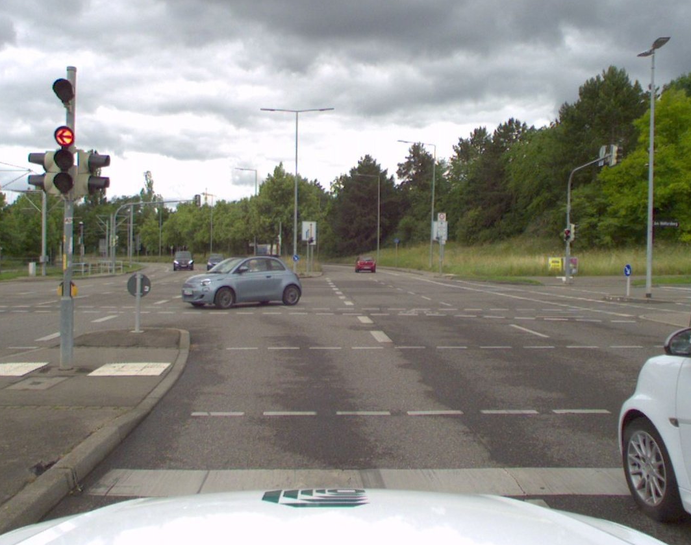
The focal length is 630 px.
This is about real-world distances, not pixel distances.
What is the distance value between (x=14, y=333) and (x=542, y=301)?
1536cm

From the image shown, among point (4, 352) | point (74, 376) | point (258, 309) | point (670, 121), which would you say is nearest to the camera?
point (74, 376)

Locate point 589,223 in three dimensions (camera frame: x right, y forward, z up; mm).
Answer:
(18539, 49629, 3749)

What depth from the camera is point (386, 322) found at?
1389cm

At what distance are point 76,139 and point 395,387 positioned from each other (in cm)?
502

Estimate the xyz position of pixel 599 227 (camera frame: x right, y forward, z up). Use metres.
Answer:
(18.92, 48.68, 3.38)

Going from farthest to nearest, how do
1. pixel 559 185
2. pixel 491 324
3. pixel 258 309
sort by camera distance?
pixel 559 185, pixel 258 309, pixel 491 324

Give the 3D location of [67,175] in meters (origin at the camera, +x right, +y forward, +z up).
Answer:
(-3.51, 7.66, 1.20)

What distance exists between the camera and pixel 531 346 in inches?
406

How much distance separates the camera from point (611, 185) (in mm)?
51036

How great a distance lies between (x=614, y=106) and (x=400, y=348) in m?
48.4

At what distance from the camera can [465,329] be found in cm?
1258

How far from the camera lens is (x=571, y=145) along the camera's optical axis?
2165 inches

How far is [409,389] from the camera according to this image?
709 centimetres

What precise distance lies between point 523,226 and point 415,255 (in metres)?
12.7

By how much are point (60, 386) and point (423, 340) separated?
6104 millimetres

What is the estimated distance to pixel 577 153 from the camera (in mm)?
54753

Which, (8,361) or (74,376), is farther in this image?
(8,361)

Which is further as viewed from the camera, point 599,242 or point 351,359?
point 599,242

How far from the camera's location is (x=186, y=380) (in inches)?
295

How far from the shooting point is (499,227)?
69.4m

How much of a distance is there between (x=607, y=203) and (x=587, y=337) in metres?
42.0

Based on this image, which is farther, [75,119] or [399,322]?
[399,322]
